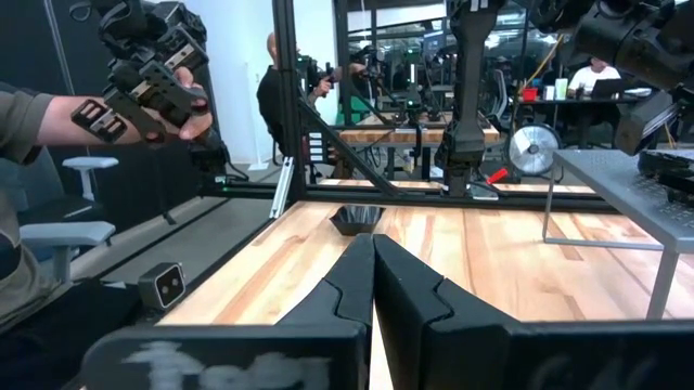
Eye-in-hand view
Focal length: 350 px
Depth-wise, how much farther is the surface at 175,212 than the surface at 573,26? Roughly is fine. Answer in a sentence. -> With the surface at 573,26 set to zero depth, the surface at 175,212 sits at 2.8 m.
Depth-wise, which is further back, the surface at 150,246 or the surface at 648,125? Answer in a sentence. -> Of the pair the surface at 150,246 and the surface at 648,125, the one farther out is the surface at 150,246.
Okay, the surface at 22,50 versus the surface at 144,173: which one's closer to the camera? Answer in a sentence. -> Between the surface at 144,173 and the surface at 22,50, the nearer to the camera turns out to be the surface at 22,50.
How far do you reckon the surface at 175,212 is from the surface at 648,125? Roughly is fine. Answer in a sentence. -> The estimated distance from the surface at 648,125 to the surface at 175,212 is 3.4 m.
Calculate the distance from the surface at 486,373 to the surface at 22,50. Roughly is fine. Answer in a sentence. -> Taking depth into account, the surface at 486,373 and the surface at 22,50 are 2.9 m apart.
